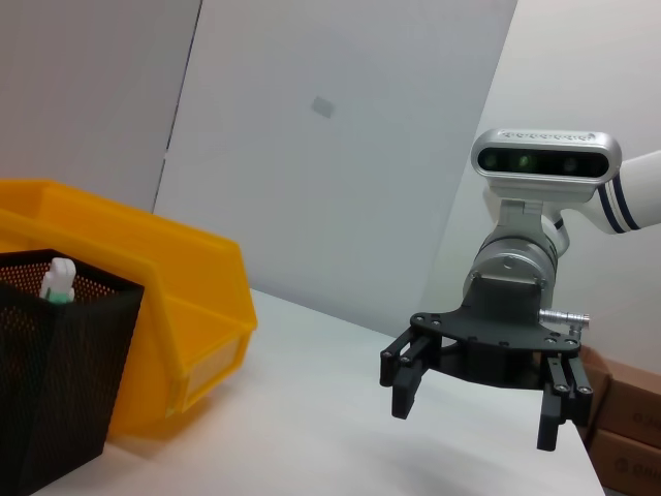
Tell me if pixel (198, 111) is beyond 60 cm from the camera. Yes
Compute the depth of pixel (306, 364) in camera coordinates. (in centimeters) That's 63.9 cm.
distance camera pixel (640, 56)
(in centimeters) 214.2 cm from the camera.
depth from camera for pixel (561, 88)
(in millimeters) It's about 2284 mm away.
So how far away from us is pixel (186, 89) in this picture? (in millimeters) Pixel (186, 89) sits about 865 mm away.
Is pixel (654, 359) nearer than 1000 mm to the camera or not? No
